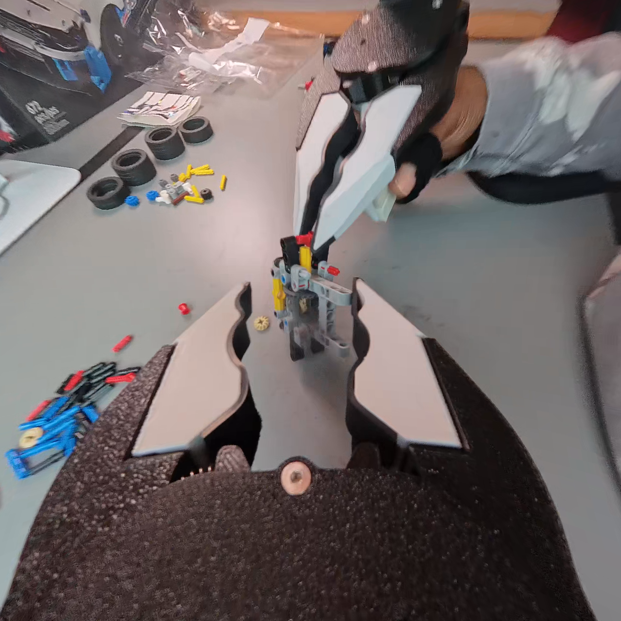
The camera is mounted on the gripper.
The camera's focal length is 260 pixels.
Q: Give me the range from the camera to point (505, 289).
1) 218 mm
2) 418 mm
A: 1
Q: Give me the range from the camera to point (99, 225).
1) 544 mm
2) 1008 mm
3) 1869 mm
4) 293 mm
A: 4
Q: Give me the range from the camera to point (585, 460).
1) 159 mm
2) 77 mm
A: 1
